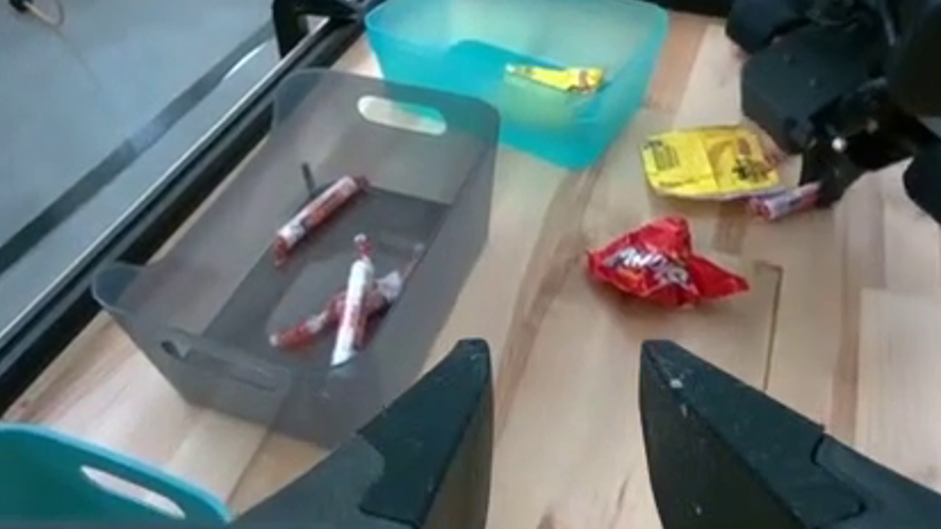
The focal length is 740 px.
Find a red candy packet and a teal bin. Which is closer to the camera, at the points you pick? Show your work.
Red candy packet: at (648, 265), depth: about 40.4 cm
Teal bin: at (481, 17), depth: about 59.4 cm
Comparison: 40.4 < 59.4
Answer: red candy packet
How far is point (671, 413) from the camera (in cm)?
8.9
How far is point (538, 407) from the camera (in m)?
0.370
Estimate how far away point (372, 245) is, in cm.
44.7
